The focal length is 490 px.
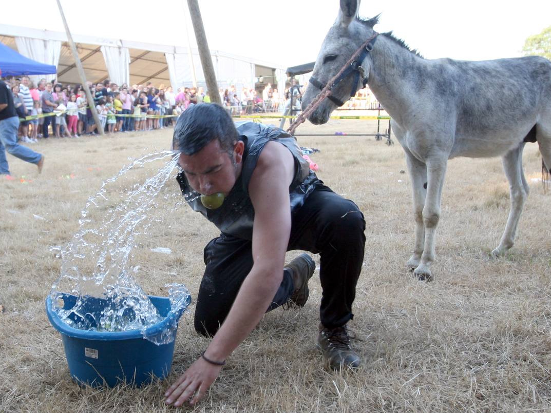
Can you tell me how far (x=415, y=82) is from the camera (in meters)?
3.73

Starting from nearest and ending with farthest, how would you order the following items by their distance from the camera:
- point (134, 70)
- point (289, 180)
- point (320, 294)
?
point (289, 180) → point (320, 294) → point (134, 70)

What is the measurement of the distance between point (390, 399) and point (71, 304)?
1696mm

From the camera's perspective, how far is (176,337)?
2876 mm

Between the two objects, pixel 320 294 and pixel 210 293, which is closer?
pixel 210 293

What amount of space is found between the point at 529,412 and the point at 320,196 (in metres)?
1.42

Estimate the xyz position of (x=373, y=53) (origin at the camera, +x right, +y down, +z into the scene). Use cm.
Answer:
(74, -117, 372)

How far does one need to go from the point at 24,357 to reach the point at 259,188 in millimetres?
1635

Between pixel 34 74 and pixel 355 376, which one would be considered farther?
pixel 34 74

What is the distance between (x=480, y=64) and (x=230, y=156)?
2.94m

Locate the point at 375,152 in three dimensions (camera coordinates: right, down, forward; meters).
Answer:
(2.17, -1.18, 10.66)

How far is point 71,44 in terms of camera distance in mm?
17803

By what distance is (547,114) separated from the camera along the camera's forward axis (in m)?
4.14

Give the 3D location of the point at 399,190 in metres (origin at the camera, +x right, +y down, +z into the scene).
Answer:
(1.70, -0.22, 6.72)

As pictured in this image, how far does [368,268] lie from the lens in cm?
395

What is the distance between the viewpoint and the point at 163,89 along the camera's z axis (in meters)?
25.5

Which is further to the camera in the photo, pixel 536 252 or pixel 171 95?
pixel 171 95

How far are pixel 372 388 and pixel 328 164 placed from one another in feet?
23.1

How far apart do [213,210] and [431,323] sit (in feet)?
4.90

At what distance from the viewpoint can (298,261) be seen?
3.14 metres

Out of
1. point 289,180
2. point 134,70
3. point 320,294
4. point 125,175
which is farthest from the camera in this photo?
point 134,70

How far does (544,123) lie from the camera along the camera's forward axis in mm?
4145

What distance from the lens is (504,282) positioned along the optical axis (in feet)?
11.7
